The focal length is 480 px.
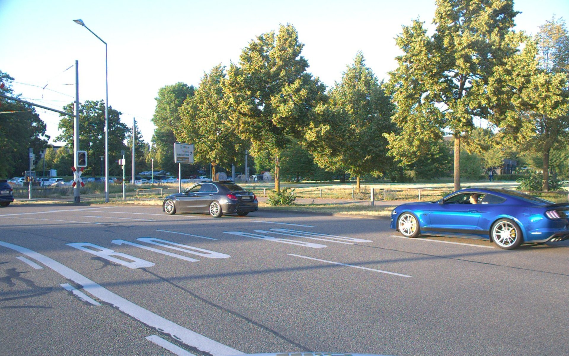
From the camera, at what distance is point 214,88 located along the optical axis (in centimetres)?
3682

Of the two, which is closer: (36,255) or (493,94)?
(36,255)

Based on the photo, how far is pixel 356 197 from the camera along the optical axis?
30.1 metres

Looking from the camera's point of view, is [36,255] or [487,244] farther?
[487,244]

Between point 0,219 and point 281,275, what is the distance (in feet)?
48.4

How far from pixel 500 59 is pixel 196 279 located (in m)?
15.0

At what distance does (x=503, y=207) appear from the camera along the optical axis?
36.8 ft

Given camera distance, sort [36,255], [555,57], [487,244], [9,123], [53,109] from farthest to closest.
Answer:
[9,123], [53,109], [555,57], [487,244], [36,255]

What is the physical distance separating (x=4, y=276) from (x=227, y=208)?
12020mm

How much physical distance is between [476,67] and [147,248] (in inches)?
508

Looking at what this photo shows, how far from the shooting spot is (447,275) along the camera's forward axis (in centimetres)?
764

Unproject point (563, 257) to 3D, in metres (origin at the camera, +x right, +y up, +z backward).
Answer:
(5.55, -1.58, -9.67)

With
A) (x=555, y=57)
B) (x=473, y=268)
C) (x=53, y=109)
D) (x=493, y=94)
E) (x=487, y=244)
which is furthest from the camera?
(x=53, y=109)

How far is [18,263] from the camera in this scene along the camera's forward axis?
27.1ft

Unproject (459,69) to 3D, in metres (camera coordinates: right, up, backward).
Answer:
(6.14, 3.62, -17.28)

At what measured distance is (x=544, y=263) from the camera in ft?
29.5

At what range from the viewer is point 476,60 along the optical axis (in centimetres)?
1738

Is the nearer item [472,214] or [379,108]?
[472,214]

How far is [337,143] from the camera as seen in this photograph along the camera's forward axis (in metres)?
25.8

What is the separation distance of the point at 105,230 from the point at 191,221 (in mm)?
3581

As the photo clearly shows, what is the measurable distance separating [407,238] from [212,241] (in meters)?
5.02

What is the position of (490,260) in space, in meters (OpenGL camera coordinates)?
(3.90, -1.57, -9.29)

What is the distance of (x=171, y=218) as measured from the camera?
18.3m
